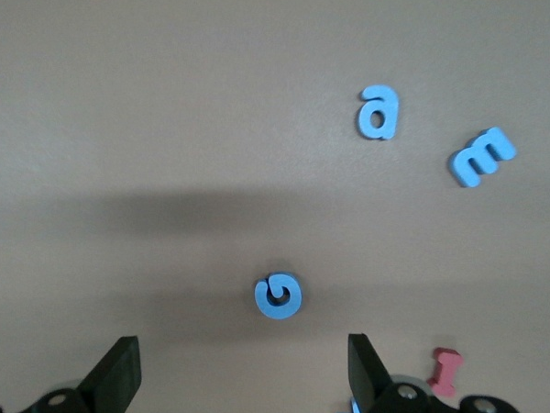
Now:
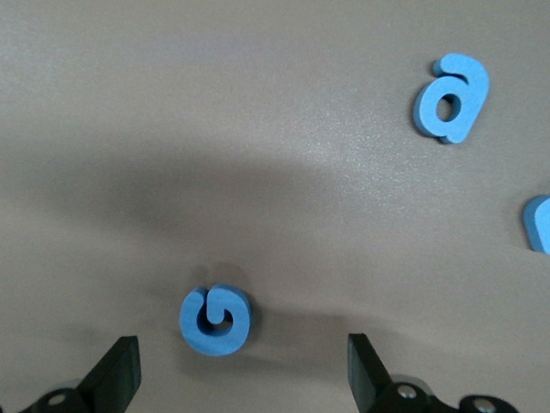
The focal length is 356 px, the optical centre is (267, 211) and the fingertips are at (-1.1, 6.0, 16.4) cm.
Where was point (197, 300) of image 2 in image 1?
[264, 286]
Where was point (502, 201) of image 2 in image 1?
[434, 162]
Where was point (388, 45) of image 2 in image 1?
[328, 91]
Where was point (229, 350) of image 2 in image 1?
[292, 311]
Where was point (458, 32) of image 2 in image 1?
[369, 70]
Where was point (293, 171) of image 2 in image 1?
[295, 186]
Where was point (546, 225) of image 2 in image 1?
[464, 168]
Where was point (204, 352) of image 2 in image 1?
[274, 317]
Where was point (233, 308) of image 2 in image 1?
[288, 285]
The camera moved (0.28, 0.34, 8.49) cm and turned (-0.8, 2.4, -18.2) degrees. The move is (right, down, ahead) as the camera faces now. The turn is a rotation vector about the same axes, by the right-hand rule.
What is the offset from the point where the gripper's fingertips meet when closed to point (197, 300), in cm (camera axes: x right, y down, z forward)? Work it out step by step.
Same point in image 1: (264, 286)
Lens distortion: small
With the camera's turn undone = (264, 286) rotated by (0.8, -2.4, 18.2) degrees = (227, 274)
Shift in x = 227 - 197 = 30 px
Pixels from centre = 227 - 267 = -40 px
Depth = (focal length * move right - pixels from centre * move ahead) / shift = (356 * 0.28 - (-40) * 8.49) / 30 = (99.68 - (-339.6)) / 30 = 439.28 / 30 = 14.6 cm
Right of the camera = (x - centre x) * depth / focal length = (197 - 267) * 14.6 / 356 = -2.9 cm
Down from the camera = (y - centre y) * depth / focal length = (300 - 211) * 14.6 / 356 = 3.6 cm
From the fingertips = (right, down, depth) - fingertips = (-2.9, 3.6, 14.6) - (-1.1, 6.0, 16.4) = (-1.8, -2.4, -1.8) cm
Is that point where the fingertips would close? no
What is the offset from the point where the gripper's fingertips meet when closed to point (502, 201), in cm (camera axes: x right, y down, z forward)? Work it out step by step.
Same point in image 1: (434, 162)
Lens distortion: small
With the camera's turn undone = (434, 162) rotated by (0.8, -2.4, 18.2) degrees = (424, 209)
Shift in x = 424 - 502 = -78 px
Pixels from centre = 424 - 267 = 157 px
Depth = (focal length * move right - pixels from centre * move ahead) / shift = (356 * 0.28 - 157 * 8.49) / (-78) = (99.68 - 1332.93) / (-78) = -1233.25 / (-78) = 15.8 cm
Right of the camera ~ 10.6 cm
Down from the camera ~ -0.5 cm
From the fingertips = (right, down, depth) - fingertips = (10.6, -0.5, 15.8) - (-1.1, 6.0, 16.4) = (11.7, -6.5, -0.6) cm
Is that point where the fingertips would close? no
